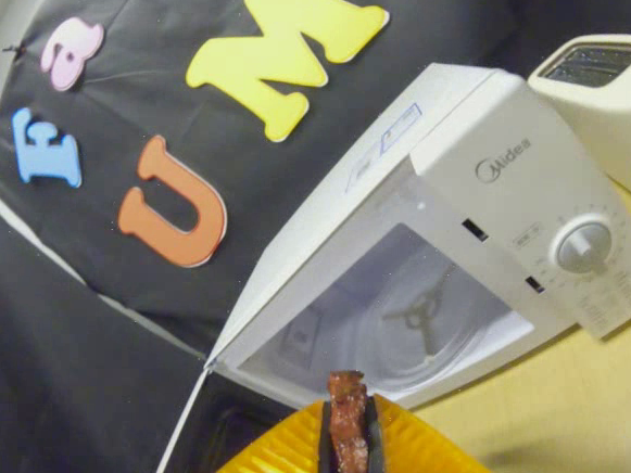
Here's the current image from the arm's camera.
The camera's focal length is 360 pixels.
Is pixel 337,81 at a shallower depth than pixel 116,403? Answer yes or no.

yes

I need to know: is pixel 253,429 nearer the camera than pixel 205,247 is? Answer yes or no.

yes

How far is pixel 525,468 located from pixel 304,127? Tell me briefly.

About 69 centimeters.

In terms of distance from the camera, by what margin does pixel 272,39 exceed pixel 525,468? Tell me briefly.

By about 36 centimeters.

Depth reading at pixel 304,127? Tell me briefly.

It's 64 centimeters away.

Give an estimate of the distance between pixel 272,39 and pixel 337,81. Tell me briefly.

I'd say 17 centimeters.

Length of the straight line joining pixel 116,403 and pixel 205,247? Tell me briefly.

They're about 53 centimeters apart.

